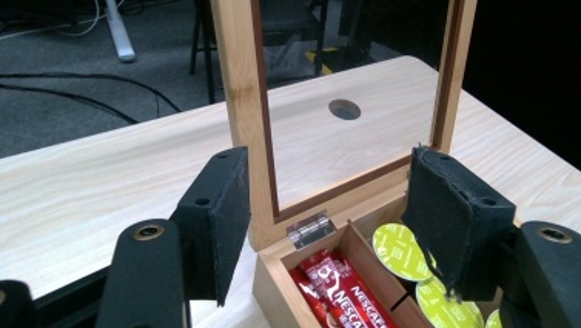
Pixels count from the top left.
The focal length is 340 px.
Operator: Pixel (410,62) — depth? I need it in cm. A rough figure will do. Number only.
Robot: 27
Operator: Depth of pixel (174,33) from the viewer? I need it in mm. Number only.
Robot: 1808
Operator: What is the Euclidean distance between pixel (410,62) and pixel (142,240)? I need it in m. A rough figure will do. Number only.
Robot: 0.26
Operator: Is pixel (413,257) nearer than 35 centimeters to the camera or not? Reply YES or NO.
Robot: YES
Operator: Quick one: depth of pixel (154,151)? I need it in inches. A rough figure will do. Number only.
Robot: 16
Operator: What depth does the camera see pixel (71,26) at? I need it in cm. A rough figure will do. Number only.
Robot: 167
